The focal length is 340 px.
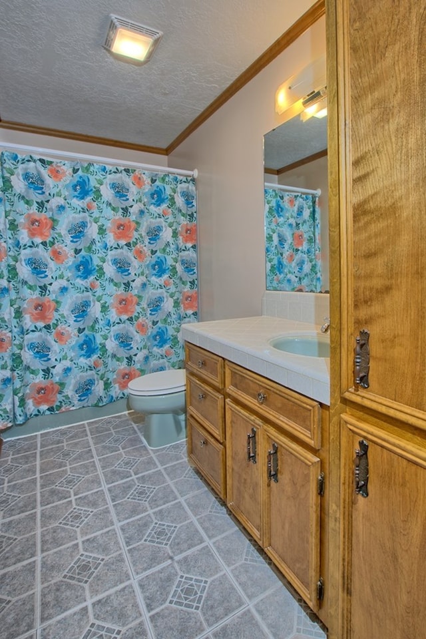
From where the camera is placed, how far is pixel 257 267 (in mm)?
2141

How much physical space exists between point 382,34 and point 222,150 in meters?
1.84

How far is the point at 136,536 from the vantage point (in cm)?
150

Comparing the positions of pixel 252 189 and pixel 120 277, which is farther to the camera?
pixel 120 277

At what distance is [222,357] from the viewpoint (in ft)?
4.89

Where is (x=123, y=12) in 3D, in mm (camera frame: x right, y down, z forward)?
(-417, -1429, 1586)

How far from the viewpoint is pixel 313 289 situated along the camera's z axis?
1783 mm

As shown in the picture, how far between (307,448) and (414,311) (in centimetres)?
57

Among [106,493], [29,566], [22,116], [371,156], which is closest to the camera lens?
[371,156]

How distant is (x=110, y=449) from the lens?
2252 millimetres

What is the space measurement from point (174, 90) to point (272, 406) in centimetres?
213

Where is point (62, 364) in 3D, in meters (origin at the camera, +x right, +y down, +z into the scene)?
(-1.10, 0.33, 2.50)

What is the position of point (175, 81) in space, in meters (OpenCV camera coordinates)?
(-0.23, -1.49, 2.12)

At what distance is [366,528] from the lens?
80 centimetres

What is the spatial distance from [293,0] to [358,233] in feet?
4.74

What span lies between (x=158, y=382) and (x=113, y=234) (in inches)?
46.1

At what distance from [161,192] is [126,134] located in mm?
668

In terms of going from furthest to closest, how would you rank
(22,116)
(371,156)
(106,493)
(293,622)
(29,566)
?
(22,116)
(106,493)
(29,566)
(293,622)
(371,156)

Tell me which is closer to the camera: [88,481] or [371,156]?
[371,156]

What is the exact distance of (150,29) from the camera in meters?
1.68

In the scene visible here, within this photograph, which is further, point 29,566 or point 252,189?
point 252,189

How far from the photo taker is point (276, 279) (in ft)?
6.57

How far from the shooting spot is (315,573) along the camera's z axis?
1025 mm
